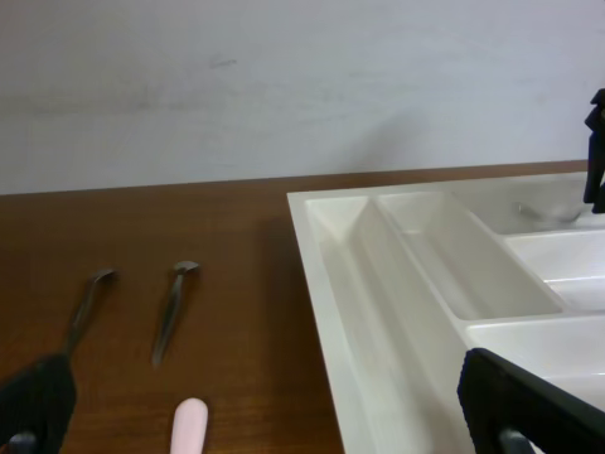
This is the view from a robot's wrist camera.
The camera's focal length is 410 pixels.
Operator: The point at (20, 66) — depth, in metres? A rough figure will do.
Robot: 0.51
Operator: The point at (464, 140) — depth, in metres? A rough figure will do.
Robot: 0.63
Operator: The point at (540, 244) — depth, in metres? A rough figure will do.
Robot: 0.39
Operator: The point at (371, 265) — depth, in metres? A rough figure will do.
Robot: 0.43
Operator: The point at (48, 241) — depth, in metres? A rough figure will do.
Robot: 0.48
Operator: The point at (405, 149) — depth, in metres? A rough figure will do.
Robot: 0.63
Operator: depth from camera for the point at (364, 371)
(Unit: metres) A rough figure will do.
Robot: 0.32
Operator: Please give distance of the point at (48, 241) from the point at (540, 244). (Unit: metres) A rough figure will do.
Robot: 0.54
